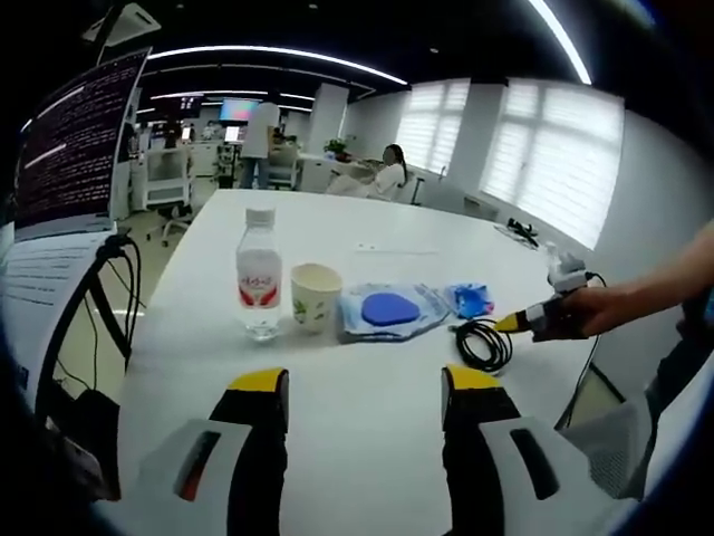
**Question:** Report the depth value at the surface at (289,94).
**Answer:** ~198.3 inches.

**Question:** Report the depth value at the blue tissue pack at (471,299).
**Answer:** ~19.4 inches.

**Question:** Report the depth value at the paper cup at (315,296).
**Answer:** ~11.3 inches.

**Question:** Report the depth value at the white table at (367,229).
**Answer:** ~30.5 inches.

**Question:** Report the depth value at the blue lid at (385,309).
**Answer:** ~15.6 inches.

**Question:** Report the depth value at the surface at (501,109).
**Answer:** ~90.7 inches.

